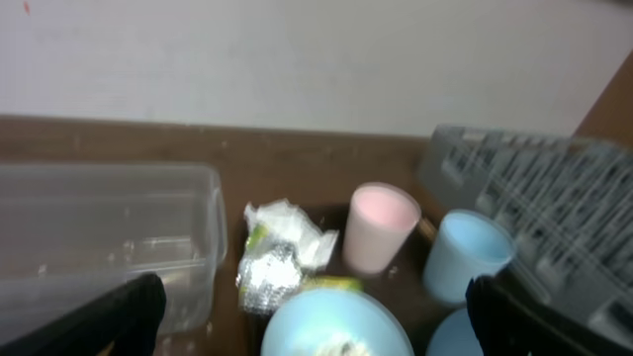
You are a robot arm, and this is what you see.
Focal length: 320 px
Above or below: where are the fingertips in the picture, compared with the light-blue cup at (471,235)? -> The fingertips appear below the light-blue cup at (471,235) in the picture.
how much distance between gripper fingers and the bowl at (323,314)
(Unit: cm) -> roughly 21.9 cm
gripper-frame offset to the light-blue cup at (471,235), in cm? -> The gripper should go 18.0 cm to the right, 15.4 cm down and 23.8 cm forward.
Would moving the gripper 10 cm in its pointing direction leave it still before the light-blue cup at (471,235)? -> yes
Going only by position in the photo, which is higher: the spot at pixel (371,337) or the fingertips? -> The fingertips are higher in the photo.
